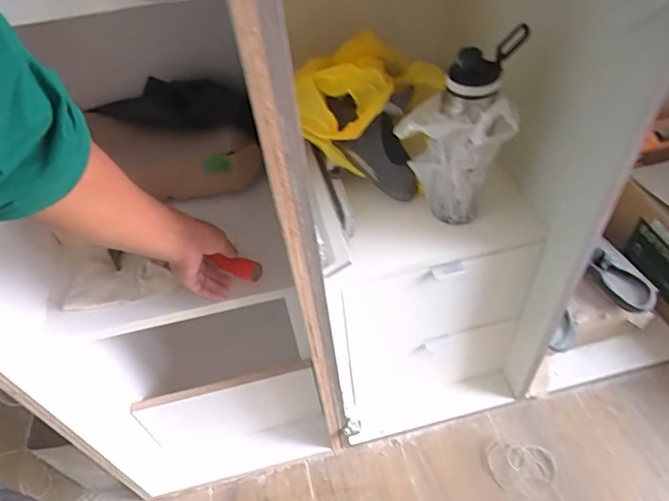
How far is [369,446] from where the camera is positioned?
3.284 feet

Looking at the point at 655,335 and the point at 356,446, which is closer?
the point at 356,446

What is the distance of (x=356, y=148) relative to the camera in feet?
2.60

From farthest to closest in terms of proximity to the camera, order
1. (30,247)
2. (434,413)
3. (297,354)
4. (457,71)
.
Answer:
(434,413) → (297,354) → (30,247) → (457,71)

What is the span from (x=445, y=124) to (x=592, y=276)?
0.57 m

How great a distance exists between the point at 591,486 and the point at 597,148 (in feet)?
2.40

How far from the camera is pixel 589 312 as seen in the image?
39.69 inches

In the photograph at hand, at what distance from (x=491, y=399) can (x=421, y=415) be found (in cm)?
15.5

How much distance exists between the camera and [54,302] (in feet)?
2.41

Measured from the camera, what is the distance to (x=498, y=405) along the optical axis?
1.04 meters

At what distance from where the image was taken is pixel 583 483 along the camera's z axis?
940mm

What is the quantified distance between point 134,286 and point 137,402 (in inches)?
9.96

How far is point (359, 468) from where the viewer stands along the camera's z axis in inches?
38.59

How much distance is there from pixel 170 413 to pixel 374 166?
603 mm

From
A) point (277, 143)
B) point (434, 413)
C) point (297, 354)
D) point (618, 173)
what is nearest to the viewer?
point (277, 143)

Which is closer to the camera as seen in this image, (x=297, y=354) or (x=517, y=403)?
(x=297, y=354)

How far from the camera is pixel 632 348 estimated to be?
1.10 meters

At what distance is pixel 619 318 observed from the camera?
40.04 inches

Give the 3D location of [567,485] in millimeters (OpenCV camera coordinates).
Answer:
(449, 454, 938)

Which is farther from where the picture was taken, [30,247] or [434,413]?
[434,413]

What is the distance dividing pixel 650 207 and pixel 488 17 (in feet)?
2.21

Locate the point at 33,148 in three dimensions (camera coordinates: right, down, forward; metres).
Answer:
(-0.201, -0.068, 0.324)

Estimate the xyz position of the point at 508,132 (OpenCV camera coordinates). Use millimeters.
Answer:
(227, -153, 633)
